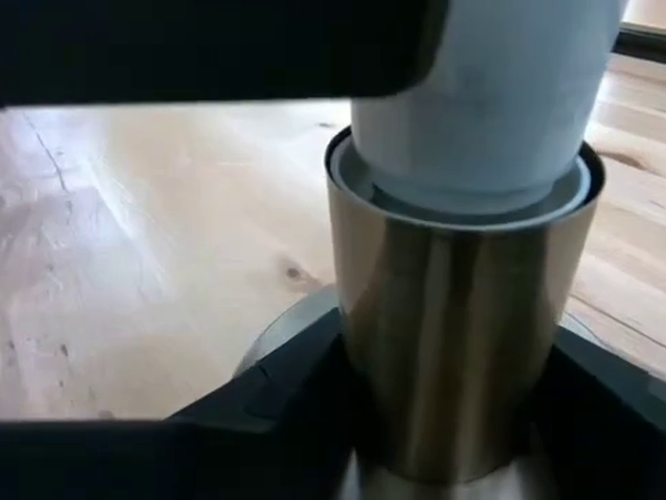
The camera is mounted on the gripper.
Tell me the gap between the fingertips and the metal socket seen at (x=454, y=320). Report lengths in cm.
4.6cm
